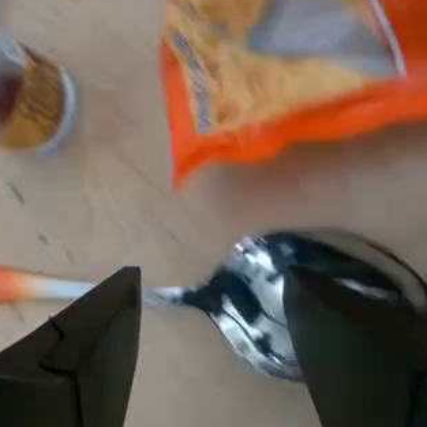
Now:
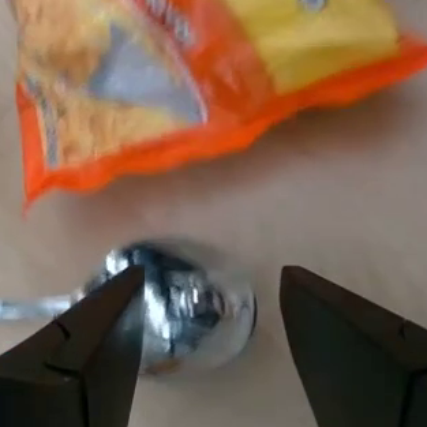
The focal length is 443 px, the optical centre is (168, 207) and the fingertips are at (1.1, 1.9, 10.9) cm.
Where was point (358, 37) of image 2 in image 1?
out of view
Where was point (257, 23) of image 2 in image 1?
out of view
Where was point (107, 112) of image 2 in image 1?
[270, 67]
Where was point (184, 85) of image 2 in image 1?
[379, 29]
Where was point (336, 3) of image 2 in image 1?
out of view
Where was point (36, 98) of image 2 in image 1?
[183, 55]
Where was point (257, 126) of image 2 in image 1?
out of view
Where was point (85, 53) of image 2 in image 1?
out of view
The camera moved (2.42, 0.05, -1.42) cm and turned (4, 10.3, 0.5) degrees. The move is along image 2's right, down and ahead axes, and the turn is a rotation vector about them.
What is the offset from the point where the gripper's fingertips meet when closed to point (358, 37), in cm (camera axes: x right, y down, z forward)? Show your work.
In image 1: out of view, so can't triangulate
Estimated depth ≈ 10.5 cm
Right of the camera = (x - centre x) · depth / focal length = (358 - 168) · 10.5 / 443 = 4.5 cm
Down from the camera = (y - centre y) · depth / focal length = (37 - 207) · 10.5 / 443 = -4.0 cm
From the fingertips = (right, down, depth) - fingertips = (4.5, -4.0, 10.5) - (1.1, 1.9, 10.9) = (3.4, -5.9, -0.4) cm
Would closing now pinch that exact spot? no
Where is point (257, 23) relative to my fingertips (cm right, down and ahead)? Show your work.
In image 1: out of view, so can't triangulate
Estimated depth ≈ 11.2 cm
Right of the camera = (x - centre x) · depth / focal length = (257 - 168) · 11.2 / 443 = 2.3 cm
Down from the camera = (y - centre y) · depth / focal length = (23 - 207) · 11.2 / 443 = -4.7 cm
From the fingertips = (right, down, depth) - fingertips = (2.3, -4.7, 11.2) - (1.1, 1.9, 10.9) = (1.2, -6.6, 0.3) cm
Would closing now pinch that exact spot? no
